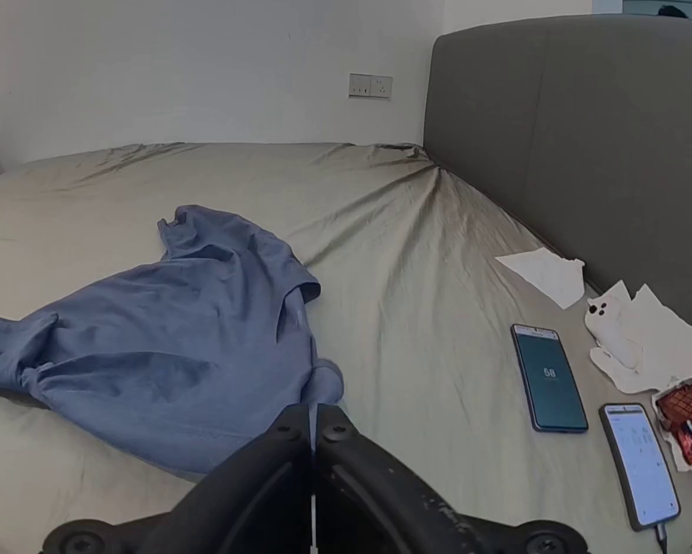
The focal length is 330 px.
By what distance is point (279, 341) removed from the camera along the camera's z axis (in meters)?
0.339

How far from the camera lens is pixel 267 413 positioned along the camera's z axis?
0.258m

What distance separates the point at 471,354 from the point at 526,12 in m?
0.900

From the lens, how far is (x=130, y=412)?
0.229 meters

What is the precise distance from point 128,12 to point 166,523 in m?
1.613

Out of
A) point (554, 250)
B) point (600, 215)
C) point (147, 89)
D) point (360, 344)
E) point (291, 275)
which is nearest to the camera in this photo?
point (360, 344)

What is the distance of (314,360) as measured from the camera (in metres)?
0.329

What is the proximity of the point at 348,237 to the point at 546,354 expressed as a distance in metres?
0.377

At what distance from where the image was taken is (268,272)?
433mm

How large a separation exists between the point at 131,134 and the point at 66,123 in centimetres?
36.6

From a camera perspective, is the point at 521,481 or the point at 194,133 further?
the point at 194,133

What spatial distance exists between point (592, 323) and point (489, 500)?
33.6 centimetres

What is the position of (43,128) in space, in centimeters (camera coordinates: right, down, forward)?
(-141.9, -69.3, 102.6)

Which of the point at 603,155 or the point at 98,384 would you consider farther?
the point at 603,155

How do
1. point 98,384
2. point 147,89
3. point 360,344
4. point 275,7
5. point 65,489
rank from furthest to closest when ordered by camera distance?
point 147,89, point 275,7, point 360,344, point 98,384, point 65,489

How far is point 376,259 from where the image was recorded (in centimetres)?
53.8

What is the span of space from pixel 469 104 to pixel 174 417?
1066 mm

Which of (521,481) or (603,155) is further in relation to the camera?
(603,155)

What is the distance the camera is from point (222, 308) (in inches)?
14.59

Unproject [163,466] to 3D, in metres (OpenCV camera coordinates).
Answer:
(-0.147, 0.159, 0.219)

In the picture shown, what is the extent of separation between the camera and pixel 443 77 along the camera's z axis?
3.435 ft

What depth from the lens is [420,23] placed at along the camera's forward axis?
3.539ft

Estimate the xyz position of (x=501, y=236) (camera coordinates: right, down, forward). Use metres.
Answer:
(0.334, -0.083, 0.662)
